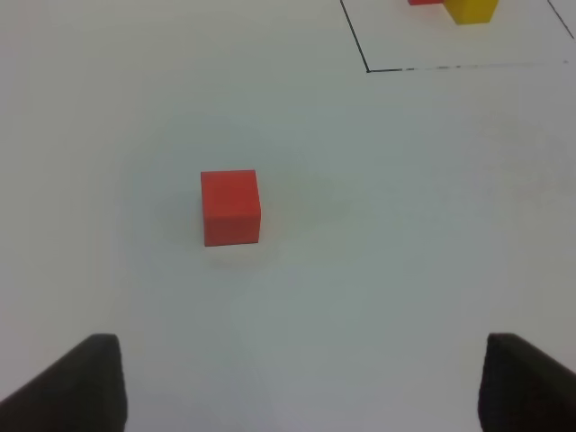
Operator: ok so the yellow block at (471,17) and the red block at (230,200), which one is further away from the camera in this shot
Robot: Farther: the yellow block
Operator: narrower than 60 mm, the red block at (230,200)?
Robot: yes
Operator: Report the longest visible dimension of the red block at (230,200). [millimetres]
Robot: About 53 mm, I think.
